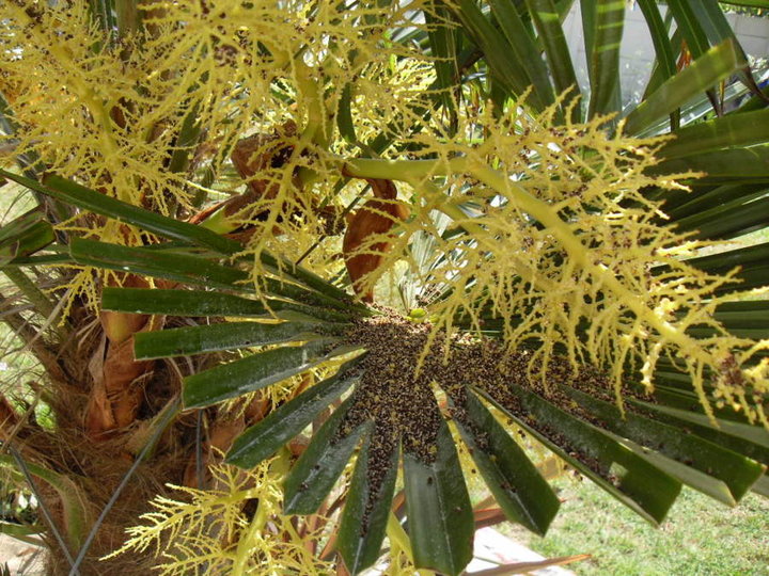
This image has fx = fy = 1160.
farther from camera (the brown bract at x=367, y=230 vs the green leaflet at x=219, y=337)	The brown bract
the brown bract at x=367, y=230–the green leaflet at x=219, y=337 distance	29.9 cm
